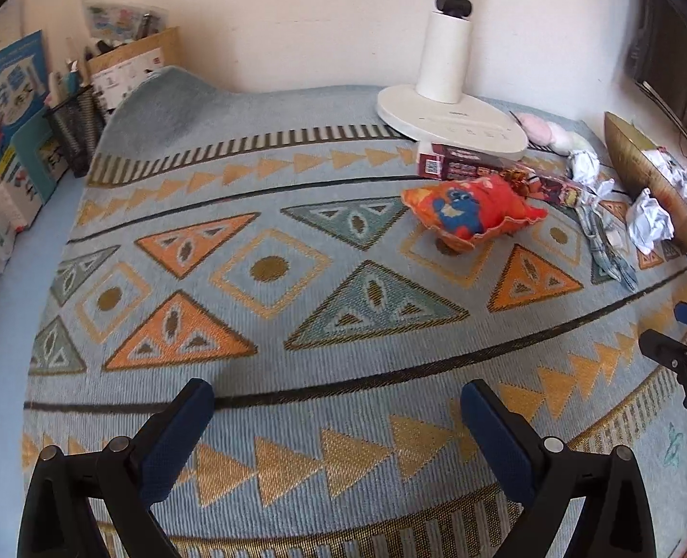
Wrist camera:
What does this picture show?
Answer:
A gripper reaches over a table covered with a patterned cloth, with a few assorted items towards the far side.
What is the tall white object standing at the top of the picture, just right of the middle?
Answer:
A white post on a round base
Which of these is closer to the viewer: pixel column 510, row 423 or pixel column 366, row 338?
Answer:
pixel column 510, row 423
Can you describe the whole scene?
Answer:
A table is covered with a grey-blue cloth decorated with orange, teal and gold triangles and diamonds. Towards the far right are a red-orange packet, a long box, crumpled white paper and a woven basket, while pens and papers sit at the far left. Two dark gripper fingers reach in from the bottom, and a pale wall stands behind.
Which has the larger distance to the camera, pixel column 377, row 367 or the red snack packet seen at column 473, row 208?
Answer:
red snack packet seen at column 473, row 208
